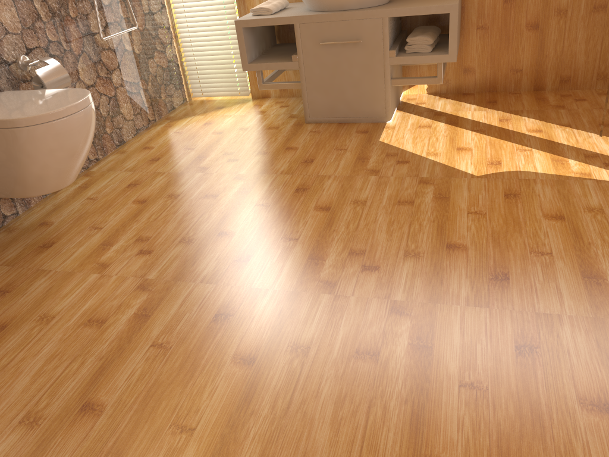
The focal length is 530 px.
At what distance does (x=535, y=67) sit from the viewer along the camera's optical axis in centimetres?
295

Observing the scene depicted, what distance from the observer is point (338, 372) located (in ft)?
4.32

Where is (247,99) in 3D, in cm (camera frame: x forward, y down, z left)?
(353, -87, 38)

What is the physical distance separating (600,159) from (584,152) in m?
0.09

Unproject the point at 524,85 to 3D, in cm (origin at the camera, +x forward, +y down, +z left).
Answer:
(301, -82, -126)

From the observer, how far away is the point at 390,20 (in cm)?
264

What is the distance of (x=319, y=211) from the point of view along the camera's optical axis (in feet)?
6.74

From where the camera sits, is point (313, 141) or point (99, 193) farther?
point (313, 141)

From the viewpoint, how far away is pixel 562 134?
8.00 ft

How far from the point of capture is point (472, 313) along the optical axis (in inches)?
57.1

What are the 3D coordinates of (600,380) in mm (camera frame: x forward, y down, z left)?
(1206, 347, -678)

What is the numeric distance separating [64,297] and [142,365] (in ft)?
1.64

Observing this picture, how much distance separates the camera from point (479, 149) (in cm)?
239

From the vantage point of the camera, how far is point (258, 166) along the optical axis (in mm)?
2506

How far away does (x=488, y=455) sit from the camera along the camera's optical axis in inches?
42.3

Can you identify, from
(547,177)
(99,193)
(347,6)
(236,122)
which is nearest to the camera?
(547,177)

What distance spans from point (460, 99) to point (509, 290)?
1.81 metres

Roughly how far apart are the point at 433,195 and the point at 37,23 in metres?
1.88

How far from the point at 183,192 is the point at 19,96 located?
738 mm

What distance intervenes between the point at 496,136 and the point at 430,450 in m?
1.79

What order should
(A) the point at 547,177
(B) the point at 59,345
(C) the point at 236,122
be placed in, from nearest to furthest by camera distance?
(B) the point at 59,345
(A) the point at 547,177
(C) the point at 236,122

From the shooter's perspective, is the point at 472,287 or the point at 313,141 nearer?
the point at 472,287
